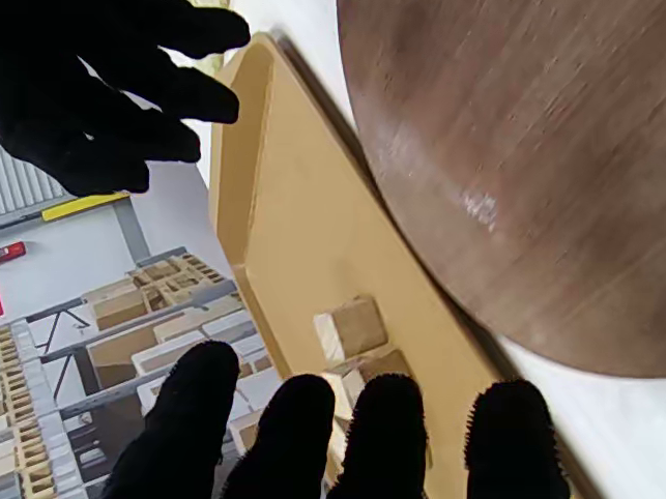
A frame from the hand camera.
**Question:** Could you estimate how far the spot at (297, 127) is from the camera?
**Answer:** 34.9 cm

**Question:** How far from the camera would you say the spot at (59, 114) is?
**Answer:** 18.6 cm

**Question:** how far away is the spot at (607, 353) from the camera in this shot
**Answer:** 19.4 cm

